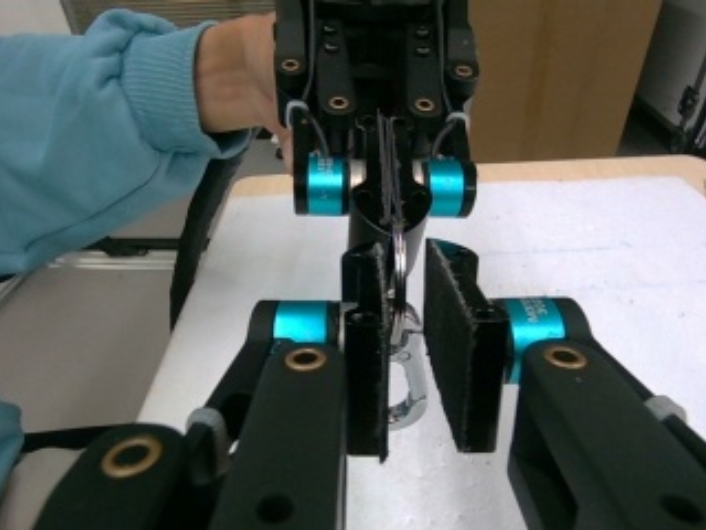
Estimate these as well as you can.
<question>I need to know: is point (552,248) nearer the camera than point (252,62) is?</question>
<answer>no</answer>
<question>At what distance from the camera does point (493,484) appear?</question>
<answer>Relative to the camera, point (493,484) sits at a depth of 265 mm.</answer>
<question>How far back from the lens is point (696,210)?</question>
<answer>Point (696,210) has a depth from the camera of 472 mm.</answer>
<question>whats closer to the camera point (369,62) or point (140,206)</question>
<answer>In this photo, of point (369,62) and point (140,206), the one closer to the camera is point (369,62).</answer>
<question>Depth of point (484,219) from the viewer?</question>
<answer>In this image, the depth of point (484,219) is roughly 483 mm.</answer>
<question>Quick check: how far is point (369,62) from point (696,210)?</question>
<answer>Measured point to point, point (369,62) and point (696,210) are 451 mm apart.</answer>
